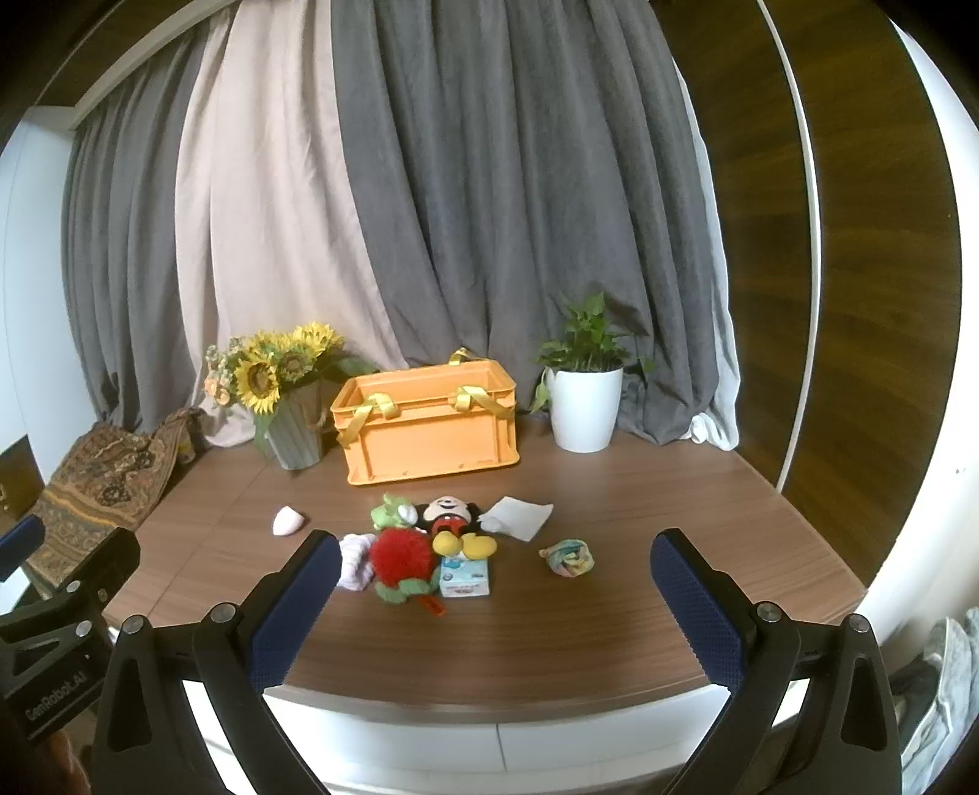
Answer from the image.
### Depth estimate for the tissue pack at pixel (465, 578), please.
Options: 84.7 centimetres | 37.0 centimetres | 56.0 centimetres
37.0 centimetres

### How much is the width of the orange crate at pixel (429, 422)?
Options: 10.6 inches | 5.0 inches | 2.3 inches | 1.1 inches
10.6 inches

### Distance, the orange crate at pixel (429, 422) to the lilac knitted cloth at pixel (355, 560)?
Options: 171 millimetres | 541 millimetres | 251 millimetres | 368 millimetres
251 millimetres

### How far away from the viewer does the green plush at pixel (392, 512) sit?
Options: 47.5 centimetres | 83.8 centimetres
47.5 centimetres

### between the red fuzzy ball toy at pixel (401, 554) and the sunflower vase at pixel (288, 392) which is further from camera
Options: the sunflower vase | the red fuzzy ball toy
the sunflower vase

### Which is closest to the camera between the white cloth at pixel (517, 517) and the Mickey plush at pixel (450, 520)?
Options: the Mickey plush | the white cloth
the Mickey plush

